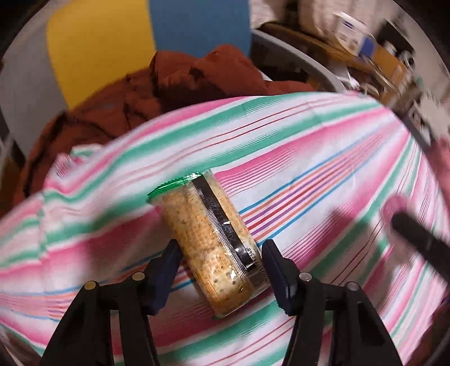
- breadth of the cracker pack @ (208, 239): 1.8 in
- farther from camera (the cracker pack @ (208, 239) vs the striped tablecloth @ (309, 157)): the striped tablecloth
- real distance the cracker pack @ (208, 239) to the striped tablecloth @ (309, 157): 5.3 in
